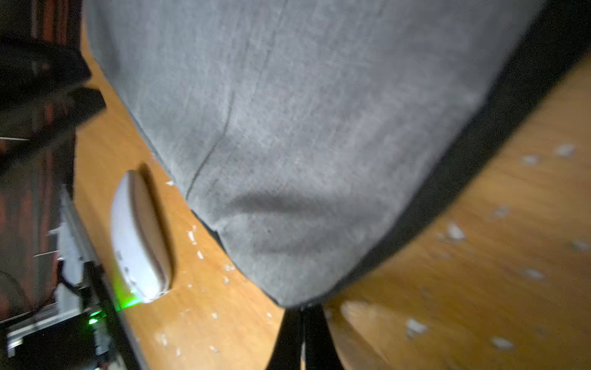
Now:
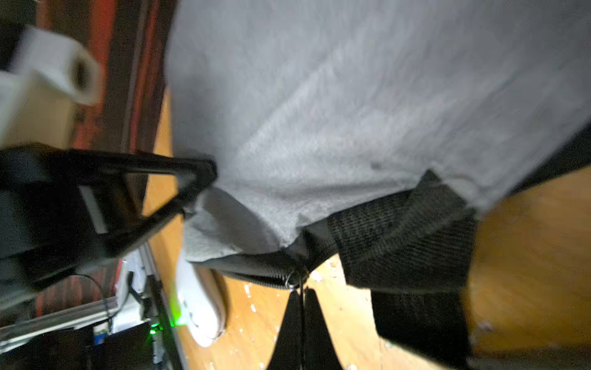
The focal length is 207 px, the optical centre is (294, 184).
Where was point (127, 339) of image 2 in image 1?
[57, 333]
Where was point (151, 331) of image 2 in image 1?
[91, 320]
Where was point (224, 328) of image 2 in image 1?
[170, 289]
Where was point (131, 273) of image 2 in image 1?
[61, 262]
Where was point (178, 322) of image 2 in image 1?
[126, 305]
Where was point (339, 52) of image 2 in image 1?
out of view
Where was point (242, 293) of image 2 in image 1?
[187, 242]
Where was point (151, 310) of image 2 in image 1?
[92, 299]
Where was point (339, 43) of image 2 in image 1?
out of view
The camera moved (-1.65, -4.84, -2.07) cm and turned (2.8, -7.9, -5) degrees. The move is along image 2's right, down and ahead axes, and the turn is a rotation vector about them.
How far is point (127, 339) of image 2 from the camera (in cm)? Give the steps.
Same point in image 1: (57, 333)
Lens distortion: small, but non-square pixels can throw off triangulation
Depth by eye ≈ 26.5 cm
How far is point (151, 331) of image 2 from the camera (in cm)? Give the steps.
Same point in image 1: (91, 320)
Lens distortion: small, but non-square pixels can throw off triangulation
Depth by eye ≈ 28.4 cm
